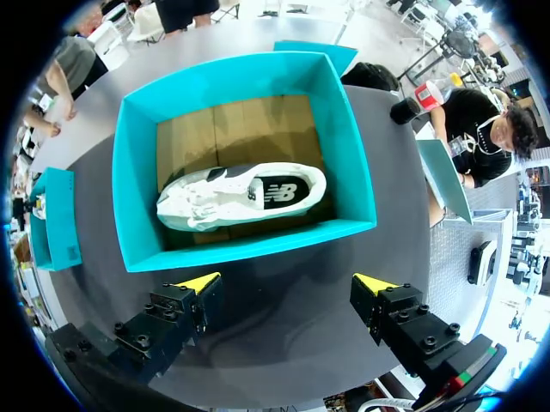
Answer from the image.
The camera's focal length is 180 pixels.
### Quick one: depth of pixel 145,275 in cm? Number only.
30.6

### In this photo, does pixel 223,202 lie less than 31cm from the point the shot was taken from? (Y/N)
Y.

### Does pixel 216,106 sit beyond the 20cm mark from the camera? (Y/N)
Y.

### I want to know how far pixel 423,118 is from the camera. [cm] Number only.
66.8

